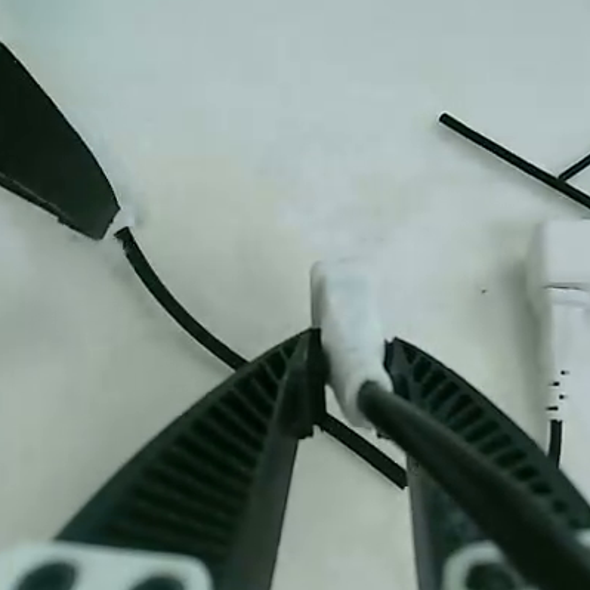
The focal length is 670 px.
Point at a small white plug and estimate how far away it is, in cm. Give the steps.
Location: (346, 308)
Edges: (324, 350), (384, 336)
Apparent span = √((384 - 324)² + (350 - 336)²) = 62 px
Real span ≈ 1.2 cm
Distance from the camera = focal length × real span / apparent span = 670 × 1.2 / 62 = 13.0 cm
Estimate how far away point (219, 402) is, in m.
0.11
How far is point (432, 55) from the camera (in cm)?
29.1
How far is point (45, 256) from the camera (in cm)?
25.2
